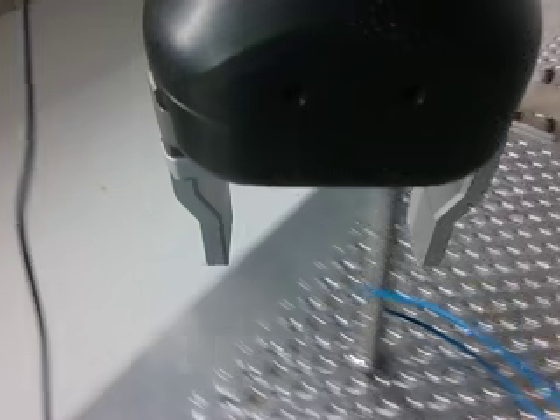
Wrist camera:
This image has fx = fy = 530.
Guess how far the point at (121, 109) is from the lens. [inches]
I'd say 20.1 in.
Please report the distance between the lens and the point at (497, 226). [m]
0.380 m, roughly.
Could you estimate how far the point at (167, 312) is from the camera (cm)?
I'd say 33.9 cm.
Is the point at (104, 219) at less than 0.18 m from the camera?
no
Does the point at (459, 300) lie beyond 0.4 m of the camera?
no
